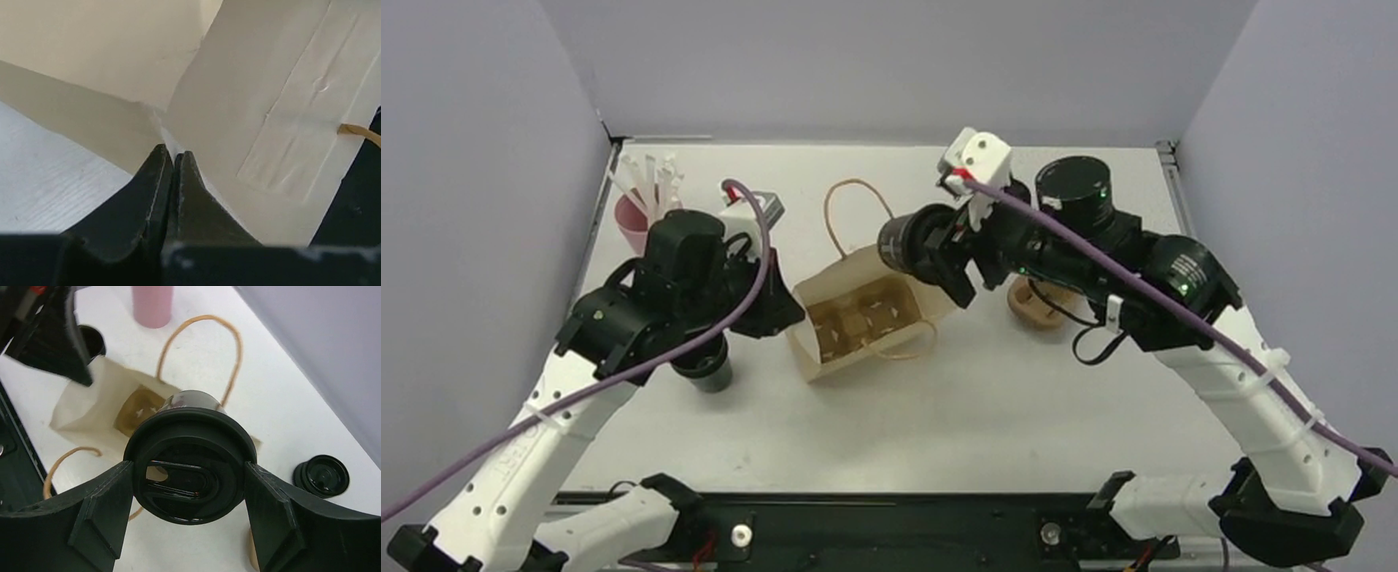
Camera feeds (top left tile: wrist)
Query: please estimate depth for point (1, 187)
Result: About 14.8 inches.
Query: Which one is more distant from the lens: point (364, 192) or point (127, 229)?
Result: Point (364, 192).
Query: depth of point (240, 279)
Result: About 1.3 inches.
